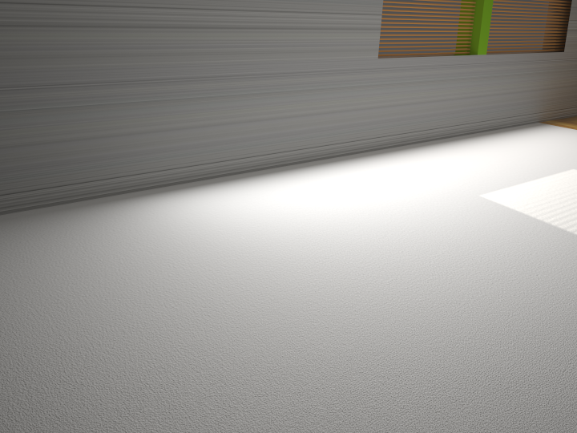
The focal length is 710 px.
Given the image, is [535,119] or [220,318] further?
[535,119]

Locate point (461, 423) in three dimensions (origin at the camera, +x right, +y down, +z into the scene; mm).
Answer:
(464, 554, 1952)

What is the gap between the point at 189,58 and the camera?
3770 millimetres

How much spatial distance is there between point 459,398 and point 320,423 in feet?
1.43

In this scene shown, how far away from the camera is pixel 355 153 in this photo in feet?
16.2

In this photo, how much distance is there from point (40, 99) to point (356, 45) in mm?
2205

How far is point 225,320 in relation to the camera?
2437mm

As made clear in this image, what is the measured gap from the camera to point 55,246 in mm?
2970

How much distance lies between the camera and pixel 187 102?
3840 mm

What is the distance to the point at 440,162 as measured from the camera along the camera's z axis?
4871 mm

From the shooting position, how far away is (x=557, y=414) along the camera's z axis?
6.65ft

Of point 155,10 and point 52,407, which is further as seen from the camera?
point 155,10

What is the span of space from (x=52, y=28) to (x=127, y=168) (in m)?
0.82

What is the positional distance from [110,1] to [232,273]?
1519mm

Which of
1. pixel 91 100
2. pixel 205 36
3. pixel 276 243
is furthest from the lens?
pixel 205 36

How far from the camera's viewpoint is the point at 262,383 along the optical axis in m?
2.08

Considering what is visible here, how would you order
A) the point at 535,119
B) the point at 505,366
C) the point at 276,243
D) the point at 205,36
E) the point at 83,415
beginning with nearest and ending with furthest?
the point at 83,415, the point at 505,366, the point at 276,243, the point at 205,36, the point at 535,119

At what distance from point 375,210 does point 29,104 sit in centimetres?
179

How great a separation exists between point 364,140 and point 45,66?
241 centimetres

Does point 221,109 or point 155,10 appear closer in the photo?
point 155,10

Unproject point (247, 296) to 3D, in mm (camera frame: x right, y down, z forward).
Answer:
(-151, 290, 2628)

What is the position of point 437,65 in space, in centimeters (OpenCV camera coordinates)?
(115, -116, 535)

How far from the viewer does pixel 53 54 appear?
10.6ft
